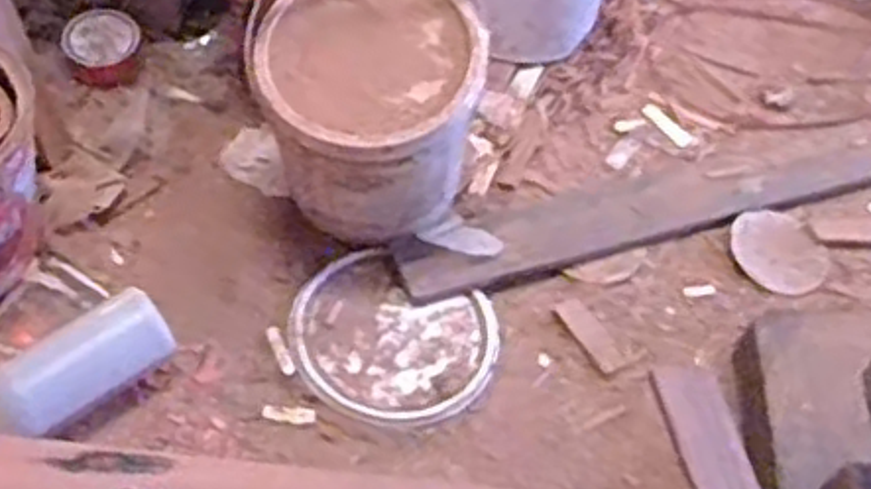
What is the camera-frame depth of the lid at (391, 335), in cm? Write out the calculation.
Edges: (285, 340), (501, 340)
Real span across the line of sight ≈ 18.8 cm
Apparent span = 501 - 285 = 216 px
Focal length ≈ 1110 px
Distance = focal length · real span / apparent span = 1110 · 18.8 / 216 = 96.6 cm
